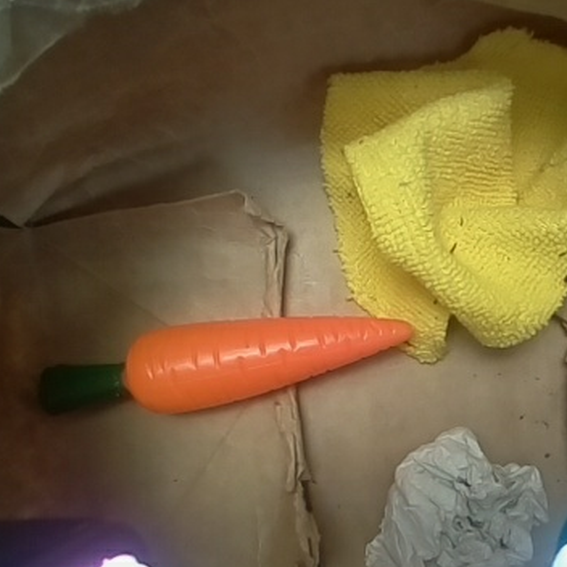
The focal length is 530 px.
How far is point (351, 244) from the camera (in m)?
0.18
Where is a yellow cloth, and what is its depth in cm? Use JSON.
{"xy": [480, 171], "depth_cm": 16.4}
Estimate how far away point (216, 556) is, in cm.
18.4
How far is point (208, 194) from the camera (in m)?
0.19
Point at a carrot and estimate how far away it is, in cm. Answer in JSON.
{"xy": [187, 368], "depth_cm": 16.3}
